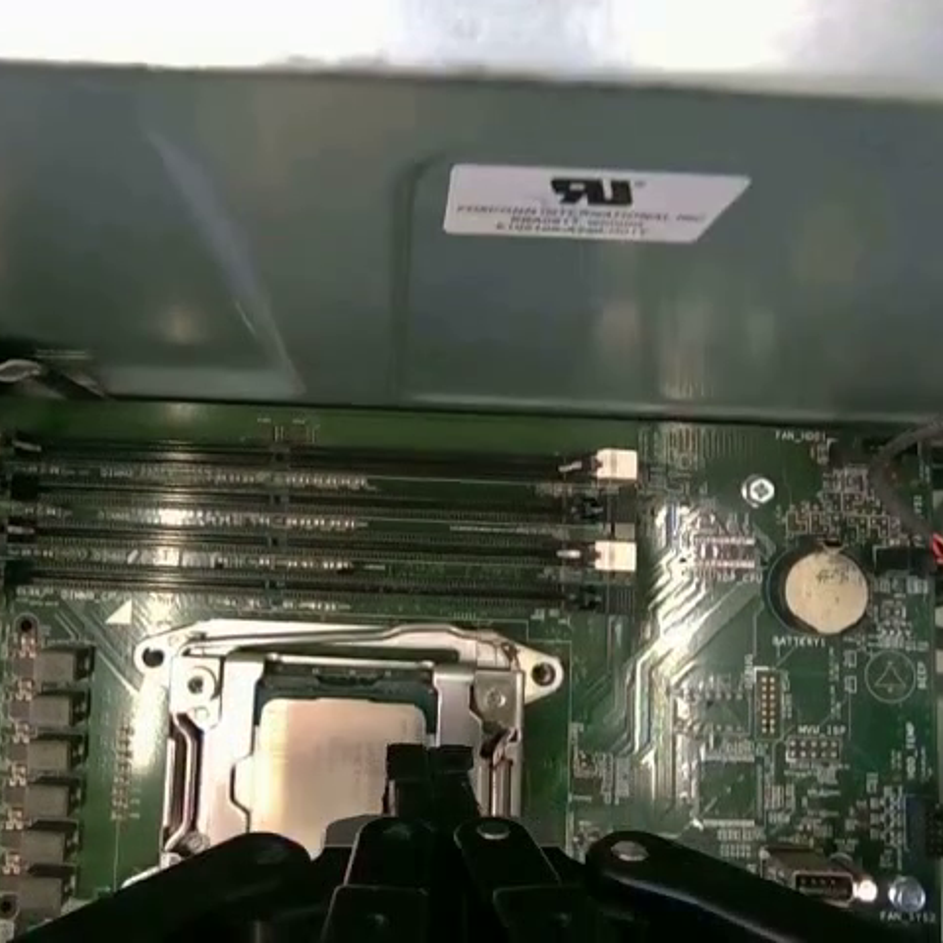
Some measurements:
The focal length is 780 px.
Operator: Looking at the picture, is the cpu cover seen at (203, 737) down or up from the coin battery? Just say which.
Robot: Down
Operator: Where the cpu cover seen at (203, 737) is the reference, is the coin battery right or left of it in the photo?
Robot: Right
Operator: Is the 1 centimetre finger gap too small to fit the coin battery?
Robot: Yes
